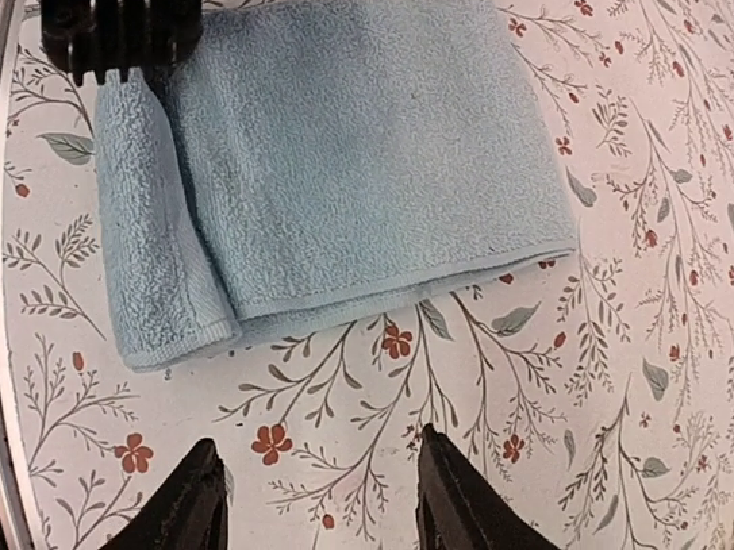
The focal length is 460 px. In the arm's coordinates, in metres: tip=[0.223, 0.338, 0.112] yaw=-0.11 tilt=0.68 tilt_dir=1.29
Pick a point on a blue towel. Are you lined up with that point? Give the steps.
Blue towel: pixel (342, 164)
Where the gripper would land if lowered straight down: (290, 393)
Gap right in the picture ≈ 0.025 m
Gap up in the picture ≈ 0.102 m
Picture right, in the arm's axes = (cos(yaw), sin(yaw)) = (cos(-0.11), sin(-0.11)) = (0.994, -0.110)
Picture up, in the arm's axes = (-sin(yaw), cos(yaw)) = (0.110, 0.994)
Move = gap right × picture right + gap up × picture up = 0.025 × (0.994, -0.110) + 0.102 × (0.110, 0.994) = (0.036, 0.099) m
Goal = tip + move = (0.223, 0.338) + (0.036, 0.099) = (0.259, 0.437) m
Length of the move = √(0.036² + 0.099²) = 0.105 m
Lined up (within 0.02 m)? 0.105 ≥ 0.02, so no
